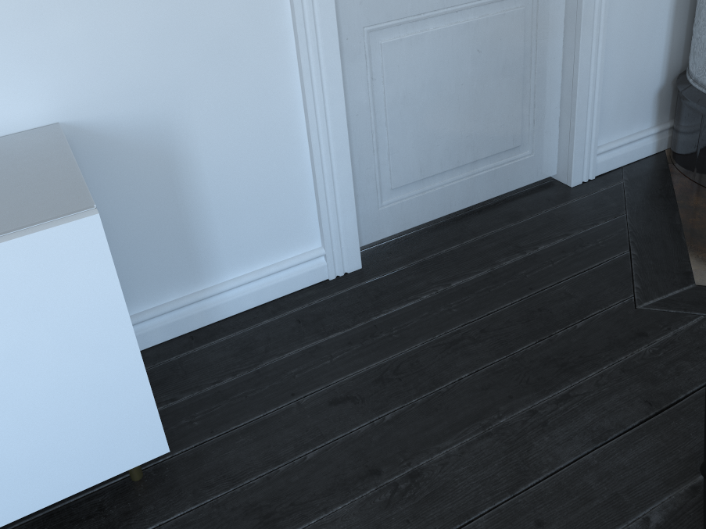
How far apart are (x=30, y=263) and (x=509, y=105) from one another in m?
1.73

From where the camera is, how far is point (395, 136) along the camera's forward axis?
223 cm

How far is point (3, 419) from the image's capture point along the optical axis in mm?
1342

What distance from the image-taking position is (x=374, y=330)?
6.71 feet

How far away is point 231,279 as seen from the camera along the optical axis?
2117mm

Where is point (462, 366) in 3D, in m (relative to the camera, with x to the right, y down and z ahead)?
(0.29, 0.27, 1.89)

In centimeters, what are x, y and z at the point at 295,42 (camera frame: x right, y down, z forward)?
(-16, -61, 185)

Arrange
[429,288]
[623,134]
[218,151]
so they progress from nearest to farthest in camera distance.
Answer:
[218,151] < [429,288] < [623,134]

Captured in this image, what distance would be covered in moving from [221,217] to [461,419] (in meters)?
0.87

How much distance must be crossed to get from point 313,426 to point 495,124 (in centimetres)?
126

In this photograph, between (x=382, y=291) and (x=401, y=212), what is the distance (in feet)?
1.10

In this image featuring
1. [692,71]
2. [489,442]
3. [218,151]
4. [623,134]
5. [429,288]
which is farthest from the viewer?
[623,134]

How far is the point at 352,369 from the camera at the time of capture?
6.30 feet

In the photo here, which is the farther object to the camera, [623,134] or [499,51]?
[623,134]

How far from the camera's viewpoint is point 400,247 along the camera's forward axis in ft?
7.87

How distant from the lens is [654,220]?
2.40 m

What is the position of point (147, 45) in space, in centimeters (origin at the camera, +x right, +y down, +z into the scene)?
(-52, -55, 167)

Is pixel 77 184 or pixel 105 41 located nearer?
pixel 105 41

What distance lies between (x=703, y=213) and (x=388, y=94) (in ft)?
3.89

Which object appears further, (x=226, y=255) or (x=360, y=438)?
(x=226, y=255)

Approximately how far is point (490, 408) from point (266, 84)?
3.40ft

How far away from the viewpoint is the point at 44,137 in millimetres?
8792

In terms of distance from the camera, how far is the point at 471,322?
2043 millimetres
